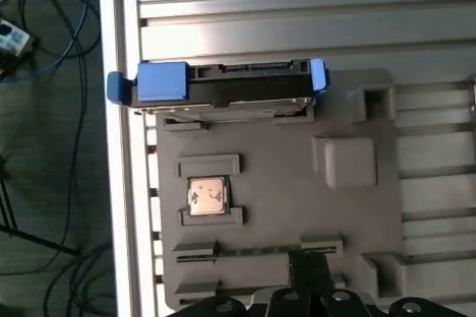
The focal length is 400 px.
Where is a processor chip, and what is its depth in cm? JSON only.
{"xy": [207, 192], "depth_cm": 35.8}
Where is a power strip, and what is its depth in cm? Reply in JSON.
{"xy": [15, 42], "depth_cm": 118.5}
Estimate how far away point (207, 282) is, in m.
0.359
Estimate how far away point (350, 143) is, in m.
0.231
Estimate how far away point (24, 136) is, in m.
1.196
